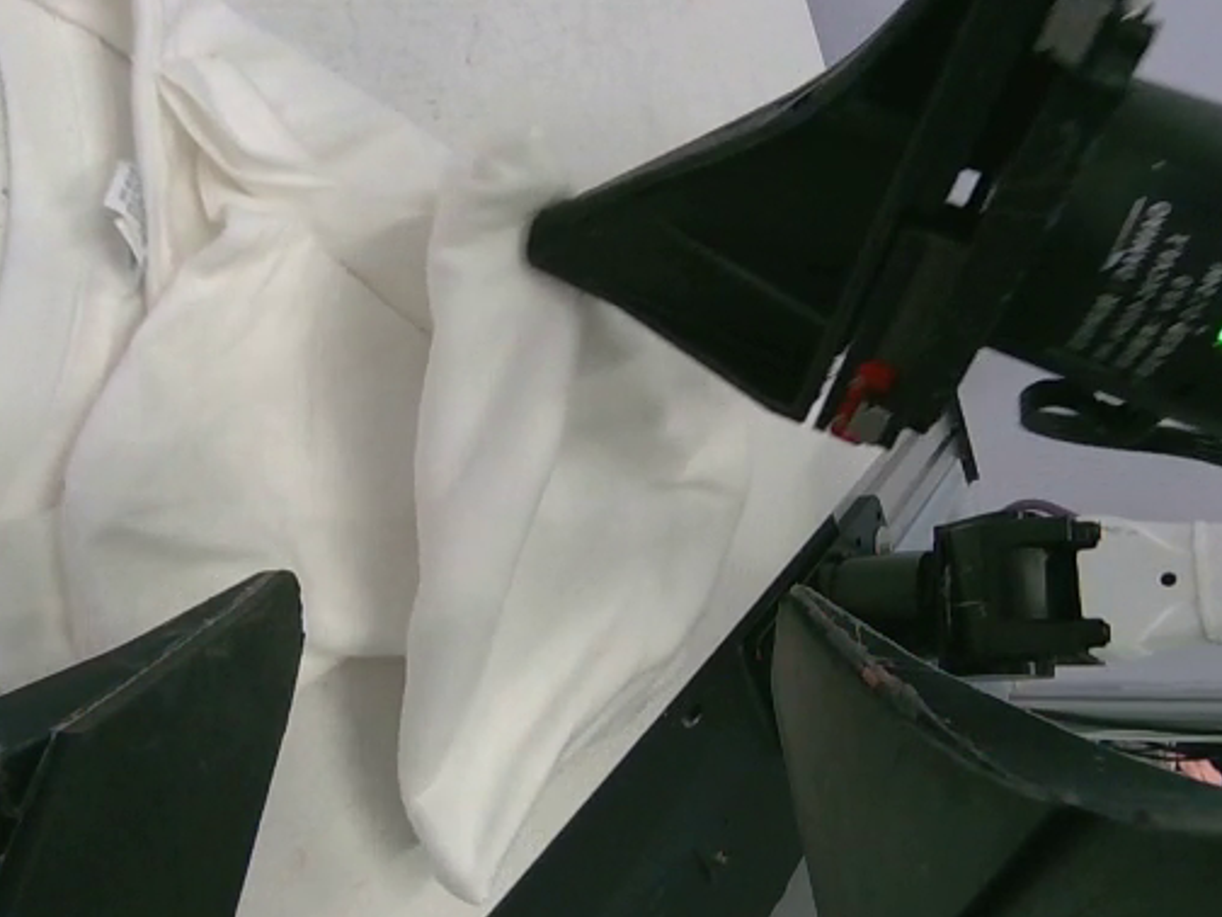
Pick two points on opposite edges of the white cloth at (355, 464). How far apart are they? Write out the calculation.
Actual span ≈ 24.6 cm
Opposite edges: (3, 267), (678, 645)
Apparent span = √((678 - 3)² + (645 - 267)²) = 774 px
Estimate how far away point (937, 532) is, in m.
0.512
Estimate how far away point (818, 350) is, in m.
0.192
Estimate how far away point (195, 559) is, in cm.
24.8
